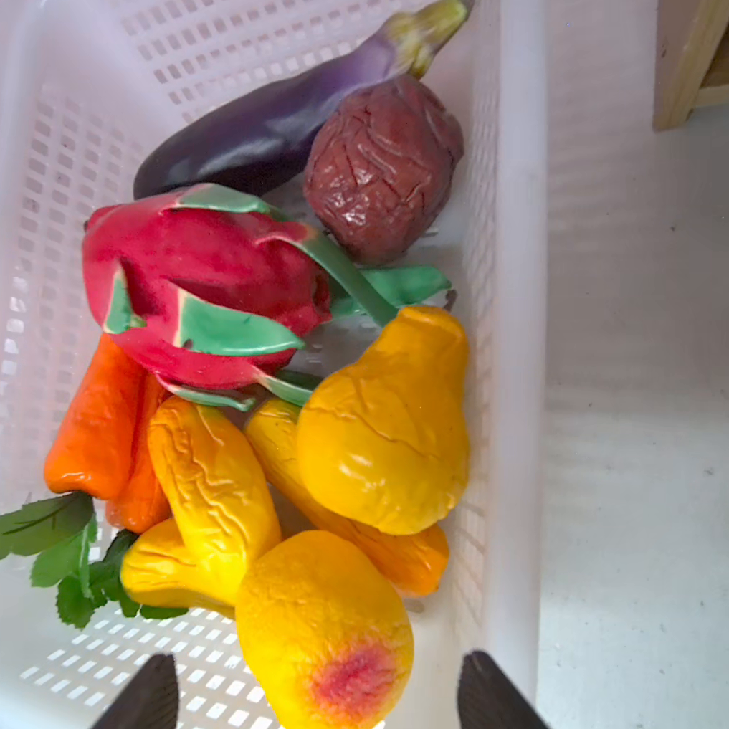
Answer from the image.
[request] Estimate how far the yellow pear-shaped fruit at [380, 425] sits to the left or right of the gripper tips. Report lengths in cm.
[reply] 2.3 centimetres to the right.
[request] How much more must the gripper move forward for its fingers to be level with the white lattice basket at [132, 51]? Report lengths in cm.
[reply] ~26.5 centimetres.
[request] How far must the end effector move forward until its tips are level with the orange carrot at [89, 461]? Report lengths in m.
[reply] ~0.145 metres.
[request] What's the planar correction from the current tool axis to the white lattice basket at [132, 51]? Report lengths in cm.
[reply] 10.1 centimetres to the left and 13.2 centimetres up.
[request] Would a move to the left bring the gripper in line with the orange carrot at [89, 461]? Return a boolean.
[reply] True
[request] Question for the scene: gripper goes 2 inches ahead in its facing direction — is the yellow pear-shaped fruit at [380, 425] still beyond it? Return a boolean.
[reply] True
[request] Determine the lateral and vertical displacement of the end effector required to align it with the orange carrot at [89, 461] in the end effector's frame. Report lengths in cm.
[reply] 11.3 centimetres to the left and 4.6 centimetres down.
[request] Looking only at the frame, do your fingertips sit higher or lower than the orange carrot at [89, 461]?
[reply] Lower.
